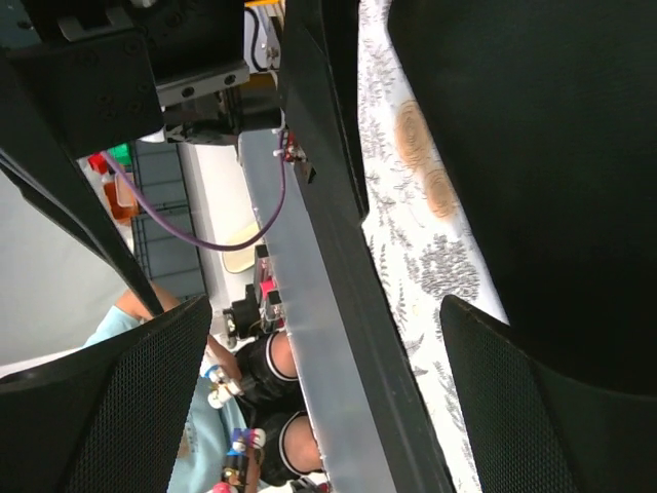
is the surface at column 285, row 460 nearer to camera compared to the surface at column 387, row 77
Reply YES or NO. NO
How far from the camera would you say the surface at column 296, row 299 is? 685 millimeters
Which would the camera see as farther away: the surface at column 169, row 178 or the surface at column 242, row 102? the surface at column 169, row 178
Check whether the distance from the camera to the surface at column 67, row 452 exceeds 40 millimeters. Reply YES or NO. YES
